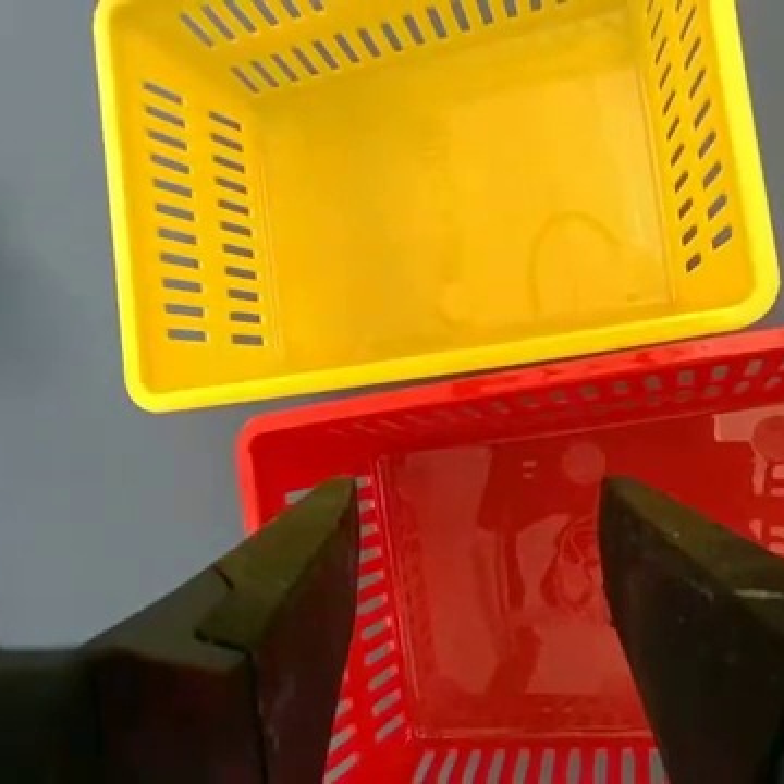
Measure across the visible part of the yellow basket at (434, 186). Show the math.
Real span ≈ 15.2 cm
Opposite edges: (112, 207), (754, 150)
Span in pixels = √((754 - 112)² + (207 - 150)²) = 645 px
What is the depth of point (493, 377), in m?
0.152
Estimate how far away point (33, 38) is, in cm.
28.0
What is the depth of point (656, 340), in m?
0.142
